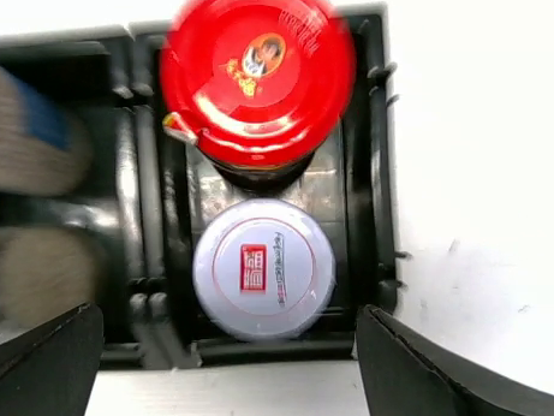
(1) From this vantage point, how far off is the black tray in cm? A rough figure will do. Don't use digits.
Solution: twenty-three centimetres
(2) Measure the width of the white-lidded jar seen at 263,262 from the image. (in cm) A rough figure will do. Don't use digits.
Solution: six centimetres
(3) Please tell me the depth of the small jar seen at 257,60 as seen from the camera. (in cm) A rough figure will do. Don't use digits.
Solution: sixteen centimetres
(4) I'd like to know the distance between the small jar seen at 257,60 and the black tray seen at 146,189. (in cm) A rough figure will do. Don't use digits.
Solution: nine centimetres
